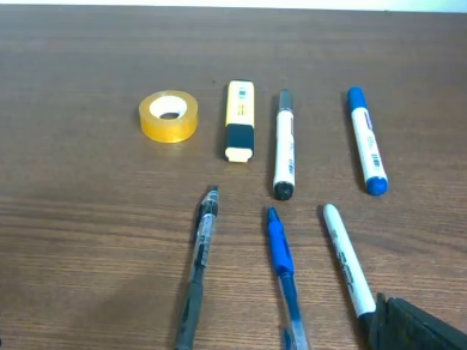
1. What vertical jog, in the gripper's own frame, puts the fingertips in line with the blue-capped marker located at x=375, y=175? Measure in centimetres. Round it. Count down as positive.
5
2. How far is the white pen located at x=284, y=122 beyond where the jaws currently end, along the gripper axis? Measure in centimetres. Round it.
26
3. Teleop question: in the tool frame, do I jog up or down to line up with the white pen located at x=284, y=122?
down
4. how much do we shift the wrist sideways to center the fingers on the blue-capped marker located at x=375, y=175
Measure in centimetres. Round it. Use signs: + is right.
14
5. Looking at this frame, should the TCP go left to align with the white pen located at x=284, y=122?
no
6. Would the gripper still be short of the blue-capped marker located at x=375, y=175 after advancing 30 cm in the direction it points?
no
